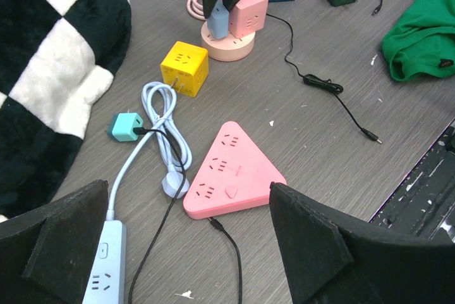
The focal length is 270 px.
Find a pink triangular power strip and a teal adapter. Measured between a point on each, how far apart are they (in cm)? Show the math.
Pink triangular power strip: at (236, 175), depth ≈ 36.1 cm
Teal adapter: at (126, 120), depth ≈ 42.2 cm
Difference in the image plane ≈ 17.9 cm
Depth difference = 42.2 - 36.1 = 6.1 cm
Total distance = sqrt(difference in the image plane^2 + depth difference^2) = sqrt(17.9^2 + 6.1^2) = 18.9 cm
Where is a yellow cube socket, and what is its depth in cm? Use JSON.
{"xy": [184, 64], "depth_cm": 42.9}
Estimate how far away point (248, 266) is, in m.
0.346
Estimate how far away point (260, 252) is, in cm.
35.2
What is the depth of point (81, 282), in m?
0.113
